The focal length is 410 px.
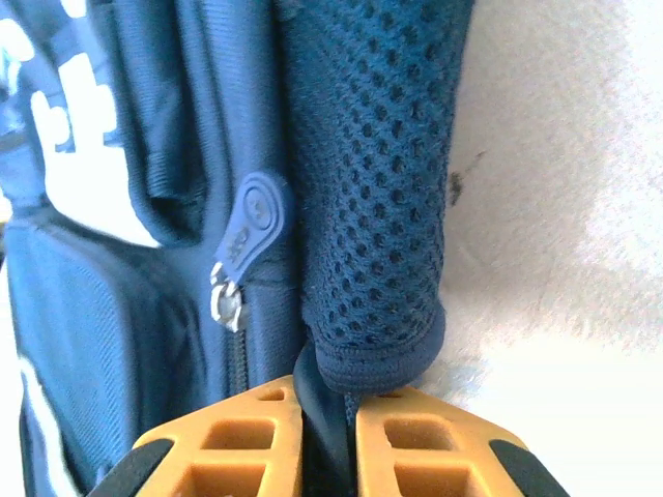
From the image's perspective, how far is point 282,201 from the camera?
0.279 ft

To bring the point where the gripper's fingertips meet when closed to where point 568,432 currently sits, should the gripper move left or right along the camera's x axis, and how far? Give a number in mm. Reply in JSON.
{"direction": "right", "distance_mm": 56}

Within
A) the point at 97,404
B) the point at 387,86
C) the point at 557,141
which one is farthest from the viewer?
the point at 97,404

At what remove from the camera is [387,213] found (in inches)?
2.61

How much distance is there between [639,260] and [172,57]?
4.78 inches

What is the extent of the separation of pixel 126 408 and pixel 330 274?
9.3 cm

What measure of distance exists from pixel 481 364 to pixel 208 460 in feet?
0.257

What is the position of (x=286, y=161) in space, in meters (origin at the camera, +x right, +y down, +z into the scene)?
(-0.011, -0.019, 0.090)

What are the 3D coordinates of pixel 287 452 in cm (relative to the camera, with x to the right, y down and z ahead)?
(-0.7, 3.1, 6.0)

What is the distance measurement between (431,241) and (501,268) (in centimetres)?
4.5

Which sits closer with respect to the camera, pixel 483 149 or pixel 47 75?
pixel 483 149

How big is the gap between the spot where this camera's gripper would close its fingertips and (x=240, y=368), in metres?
0.028

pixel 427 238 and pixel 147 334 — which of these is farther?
pixel 147 334

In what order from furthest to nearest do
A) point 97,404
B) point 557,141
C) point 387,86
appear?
point 97,404 > point 557,141 > point 387,86

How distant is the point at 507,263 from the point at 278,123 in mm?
66

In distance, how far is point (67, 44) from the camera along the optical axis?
12.9cm

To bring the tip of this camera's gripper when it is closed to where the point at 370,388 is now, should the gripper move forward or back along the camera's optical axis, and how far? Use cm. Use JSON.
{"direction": "back", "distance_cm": 2.2}

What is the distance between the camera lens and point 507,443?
0.206ft

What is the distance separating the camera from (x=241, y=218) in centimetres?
9.3

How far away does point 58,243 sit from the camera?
6.02 inches

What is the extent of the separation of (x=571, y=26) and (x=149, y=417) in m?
0.156

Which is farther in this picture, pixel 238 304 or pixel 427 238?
pixel 238 304

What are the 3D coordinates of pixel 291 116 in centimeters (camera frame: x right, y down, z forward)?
(-0.9, -2.9, 8.8)

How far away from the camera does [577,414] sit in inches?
3.76

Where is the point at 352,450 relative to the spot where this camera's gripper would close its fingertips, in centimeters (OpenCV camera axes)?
(0.2, -0.1, -2.5)

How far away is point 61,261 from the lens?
152mm

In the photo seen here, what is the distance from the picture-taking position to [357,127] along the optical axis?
0.221 ft
